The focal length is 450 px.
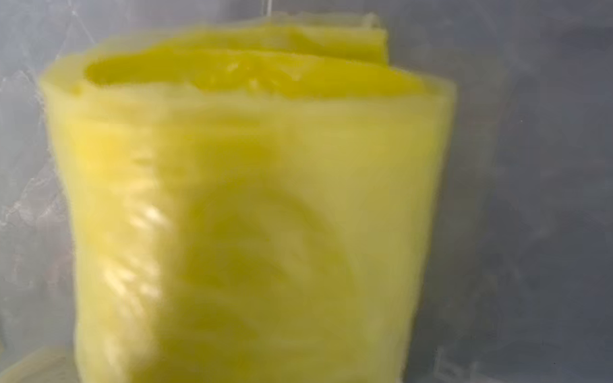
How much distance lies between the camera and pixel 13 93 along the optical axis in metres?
0.149

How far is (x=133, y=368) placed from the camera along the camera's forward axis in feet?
0.192

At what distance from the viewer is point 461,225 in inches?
3.37

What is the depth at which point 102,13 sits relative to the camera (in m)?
0.116

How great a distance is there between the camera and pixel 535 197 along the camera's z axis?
7.9 cm

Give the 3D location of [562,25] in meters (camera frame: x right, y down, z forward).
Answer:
(0.036, -0.022, 0.071)

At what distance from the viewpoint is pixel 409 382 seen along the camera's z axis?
99 millimetres

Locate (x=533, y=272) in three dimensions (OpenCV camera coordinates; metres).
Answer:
(0.036, 0.012, 0.082)

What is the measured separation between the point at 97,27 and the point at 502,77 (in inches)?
4.02

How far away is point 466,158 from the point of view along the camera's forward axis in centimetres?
8.2

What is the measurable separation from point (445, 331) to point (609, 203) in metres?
0.034

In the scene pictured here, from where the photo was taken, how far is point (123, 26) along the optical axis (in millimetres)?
113

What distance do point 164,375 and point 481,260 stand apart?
5.6cm

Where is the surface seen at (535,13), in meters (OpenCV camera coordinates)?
(0.033, -0.025, 0.072)

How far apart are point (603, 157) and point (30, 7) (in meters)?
0.153

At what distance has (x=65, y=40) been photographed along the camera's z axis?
0.417 feet
